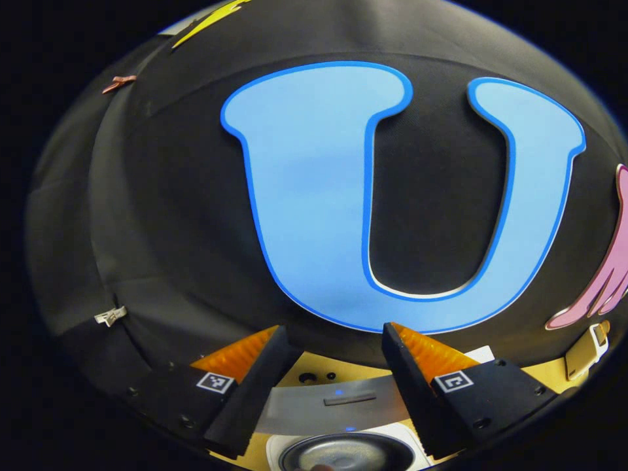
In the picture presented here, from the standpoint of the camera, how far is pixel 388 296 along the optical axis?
0.634 feet

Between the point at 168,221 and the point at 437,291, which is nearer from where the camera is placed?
the point at 437,291

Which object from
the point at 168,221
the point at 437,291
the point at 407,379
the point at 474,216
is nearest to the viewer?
the point at 407,379

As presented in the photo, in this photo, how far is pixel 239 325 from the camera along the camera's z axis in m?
0.383

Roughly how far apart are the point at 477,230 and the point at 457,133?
0.094 m

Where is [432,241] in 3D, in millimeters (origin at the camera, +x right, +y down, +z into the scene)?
(102, 6, 161)

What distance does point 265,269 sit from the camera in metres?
0.253

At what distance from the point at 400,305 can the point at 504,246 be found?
0.127m

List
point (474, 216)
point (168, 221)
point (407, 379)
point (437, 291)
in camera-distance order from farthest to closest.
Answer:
point (168, 221) > point (437, 291) > point (474, 216) > point (407, 379)

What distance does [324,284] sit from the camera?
8.71 inches

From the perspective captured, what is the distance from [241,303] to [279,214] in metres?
0.216

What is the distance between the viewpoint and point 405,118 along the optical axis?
12.5cm

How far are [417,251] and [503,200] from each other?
0.096 m

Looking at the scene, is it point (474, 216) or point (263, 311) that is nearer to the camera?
point (474, 216)

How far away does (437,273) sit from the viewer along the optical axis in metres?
0.170

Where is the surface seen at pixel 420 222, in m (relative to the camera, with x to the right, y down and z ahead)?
(0.088, -0.013, 0.158)

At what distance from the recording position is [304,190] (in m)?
0.183

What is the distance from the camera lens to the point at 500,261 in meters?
0.138

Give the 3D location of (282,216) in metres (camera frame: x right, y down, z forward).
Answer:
(-0.031, -0.021, 0.203)

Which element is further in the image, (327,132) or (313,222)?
(313,222)

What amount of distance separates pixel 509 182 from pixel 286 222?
0.208 m

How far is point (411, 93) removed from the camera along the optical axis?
112mm

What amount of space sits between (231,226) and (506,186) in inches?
11.24
